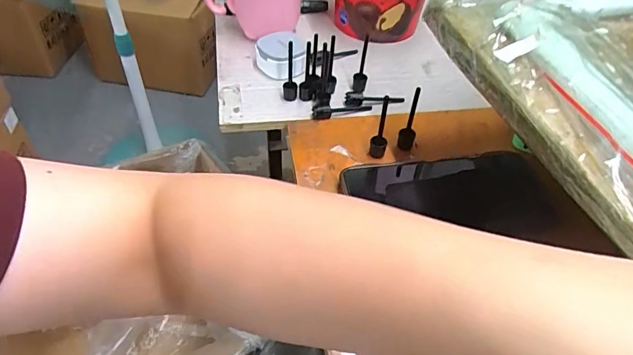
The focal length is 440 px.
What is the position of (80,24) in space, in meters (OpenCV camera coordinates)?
(-0.796, -0.517, 1.497)

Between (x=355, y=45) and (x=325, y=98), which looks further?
(x=355, y=45)

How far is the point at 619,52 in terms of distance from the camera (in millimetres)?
271

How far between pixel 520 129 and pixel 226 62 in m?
0.342

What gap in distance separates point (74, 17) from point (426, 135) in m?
1.468

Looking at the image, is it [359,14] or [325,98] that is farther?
[359,14]

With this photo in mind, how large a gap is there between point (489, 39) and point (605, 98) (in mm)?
86

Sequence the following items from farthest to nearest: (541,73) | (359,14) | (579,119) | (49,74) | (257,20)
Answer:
(49,74) > (257,20) > (359,14) > (541,73) > (579,119)

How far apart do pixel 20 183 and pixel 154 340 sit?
839 mm

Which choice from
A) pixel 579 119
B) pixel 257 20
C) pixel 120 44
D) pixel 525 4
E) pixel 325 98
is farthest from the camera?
pixel 120 44

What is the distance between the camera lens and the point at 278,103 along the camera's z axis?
44.9 centimetres

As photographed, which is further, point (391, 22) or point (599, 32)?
point (391, 22)

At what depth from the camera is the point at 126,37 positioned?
3.495ft

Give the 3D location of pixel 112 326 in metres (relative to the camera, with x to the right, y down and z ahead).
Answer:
(-0.439, 0.321, 0.953)

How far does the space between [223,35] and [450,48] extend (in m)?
0.316

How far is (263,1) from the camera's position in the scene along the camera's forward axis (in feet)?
1.735

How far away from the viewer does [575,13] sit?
291mm

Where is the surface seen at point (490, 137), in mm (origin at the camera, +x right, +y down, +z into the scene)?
(165, -38, 420)

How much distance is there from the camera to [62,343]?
92.9cm

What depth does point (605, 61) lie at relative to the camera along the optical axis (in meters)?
0.256

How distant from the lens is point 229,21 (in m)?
0.546

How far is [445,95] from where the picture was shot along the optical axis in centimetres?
49.8

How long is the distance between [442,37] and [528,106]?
100 millimetres
